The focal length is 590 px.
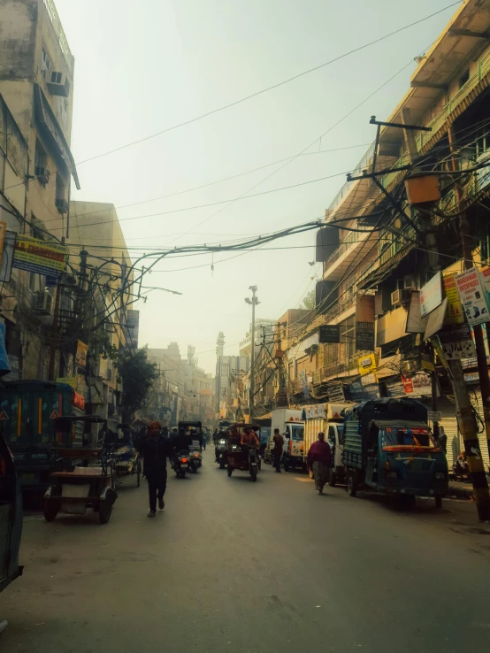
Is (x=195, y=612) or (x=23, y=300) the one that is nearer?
(x=195, y=612)

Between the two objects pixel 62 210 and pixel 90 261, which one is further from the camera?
pixel 90 261

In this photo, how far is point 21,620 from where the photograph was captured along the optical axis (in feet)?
17.2

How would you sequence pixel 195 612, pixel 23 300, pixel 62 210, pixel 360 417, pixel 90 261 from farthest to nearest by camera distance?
pixel 90 261
pixel 62 210
pixel 23 300
pixel 360 417
pixel 195 612

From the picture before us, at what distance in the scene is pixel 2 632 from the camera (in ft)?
15.9

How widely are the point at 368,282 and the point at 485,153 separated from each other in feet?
40.7

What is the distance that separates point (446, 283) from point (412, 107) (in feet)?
48.2

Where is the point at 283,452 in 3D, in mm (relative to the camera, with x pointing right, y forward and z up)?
(1967, 30406, -6445)

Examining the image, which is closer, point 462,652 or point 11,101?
point 462,652

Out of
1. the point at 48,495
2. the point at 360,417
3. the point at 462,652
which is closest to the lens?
the point at 462,652

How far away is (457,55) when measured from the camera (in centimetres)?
2323

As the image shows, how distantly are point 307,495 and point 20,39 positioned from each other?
930 inches

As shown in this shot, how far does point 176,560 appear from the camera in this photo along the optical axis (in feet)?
26.0

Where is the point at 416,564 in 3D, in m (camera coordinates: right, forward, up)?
(2.29, 7.95, -3.17)

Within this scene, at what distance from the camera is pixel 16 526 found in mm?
5234

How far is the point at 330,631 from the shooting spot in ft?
16.5

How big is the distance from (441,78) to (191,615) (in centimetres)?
2505

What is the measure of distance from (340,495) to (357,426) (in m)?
2.11

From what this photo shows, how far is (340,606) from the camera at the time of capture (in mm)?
5793

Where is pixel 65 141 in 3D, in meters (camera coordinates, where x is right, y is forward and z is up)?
(-9.21, 30.44, 9.48)

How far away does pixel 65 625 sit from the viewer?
202 inches

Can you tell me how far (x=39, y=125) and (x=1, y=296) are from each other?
10158 millimetres

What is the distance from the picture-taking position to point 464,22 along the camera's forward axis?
2131 centimetres
